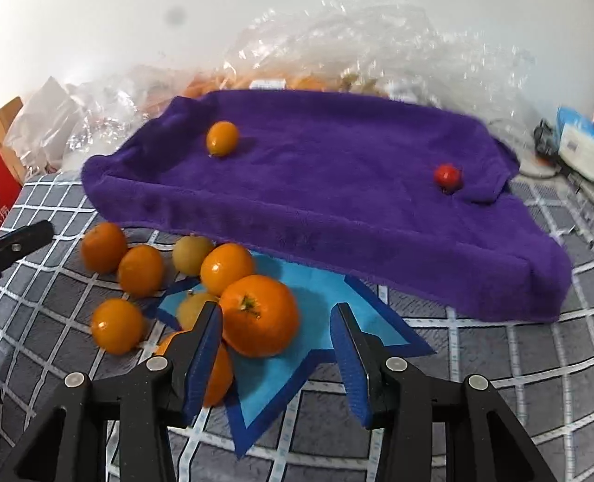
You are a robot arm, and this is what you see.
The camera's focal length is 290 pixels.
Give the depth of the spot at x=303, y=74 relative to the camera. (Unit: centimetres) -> 33.8
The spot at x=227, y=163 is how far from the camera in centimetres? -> 25.7
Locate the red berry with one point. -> x=447, y=175
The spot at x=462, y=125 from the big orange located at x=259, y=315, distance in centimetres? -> 27.2
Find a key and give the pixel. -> no key visible
